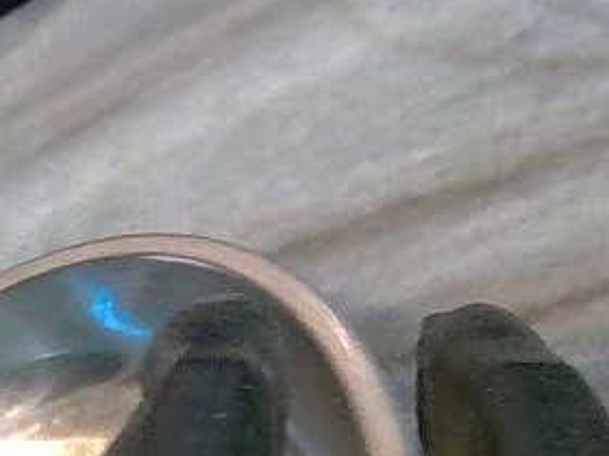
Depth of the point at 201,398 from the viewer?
Around 75 mm
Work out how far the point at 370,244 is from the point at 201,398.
Around 98 mm
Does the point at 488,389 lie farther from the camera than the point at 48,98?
No
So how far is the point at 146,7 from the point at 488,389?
Around 241 mm
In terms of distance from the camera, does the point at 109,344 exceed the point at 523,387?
Yes
